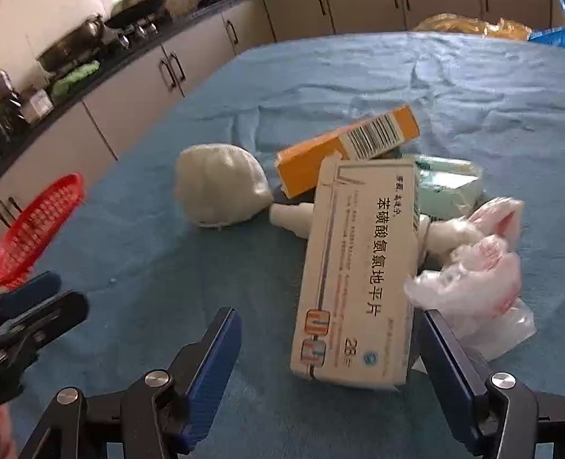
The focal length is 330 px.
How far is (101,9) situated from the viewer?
119.4 centimetres

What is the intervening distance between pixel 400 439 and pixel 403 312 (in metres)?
0.058

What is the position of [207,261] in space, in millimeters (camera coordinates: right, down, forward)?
(-52, 22, 221)

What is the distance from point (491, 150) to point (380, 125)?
0.097 metres

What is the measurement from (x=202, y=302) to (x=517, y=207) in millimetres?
189

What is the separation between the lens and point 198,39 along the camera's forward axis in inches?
46.45

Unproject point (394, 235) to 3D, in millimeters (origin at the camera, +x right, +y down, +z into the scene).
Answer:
(50, 3, 142)

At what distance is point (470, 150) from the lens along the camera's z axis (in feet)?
0.719

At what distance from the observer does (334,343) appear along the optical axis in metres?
0.135

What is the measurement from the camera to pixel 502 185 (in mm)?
188

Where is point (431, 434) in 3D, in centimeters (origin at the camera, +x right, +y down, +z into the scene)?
(6.0, 8.9, 11.0)

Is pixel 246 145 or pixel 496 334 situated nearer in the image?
pixel 496 334

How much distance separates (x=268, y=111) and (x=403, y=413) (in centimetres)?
32.1

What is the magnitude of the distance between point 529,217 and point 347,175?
0.124 meters

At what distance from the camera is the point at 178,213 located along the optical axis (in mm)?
268

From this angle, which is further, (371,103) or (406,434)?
(371,103)

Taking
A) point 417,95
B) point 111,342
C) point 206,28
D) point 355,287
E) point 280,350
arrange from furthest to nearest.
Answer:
point 206,28, point 417,95, point 111,342, point 280,350, point 355,287

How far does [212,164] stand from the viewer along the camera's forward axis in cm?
21.0

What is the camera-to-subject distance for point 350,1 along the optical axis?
128.0 centimetres

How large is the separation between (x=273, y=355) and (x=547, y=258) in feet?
0.537

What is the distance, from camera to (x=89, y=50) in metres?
0.974

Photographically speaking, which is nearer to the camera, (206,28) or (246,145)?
(246,145)

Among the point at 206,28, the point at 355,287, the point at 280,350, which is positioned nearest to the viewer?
the point at 355,287
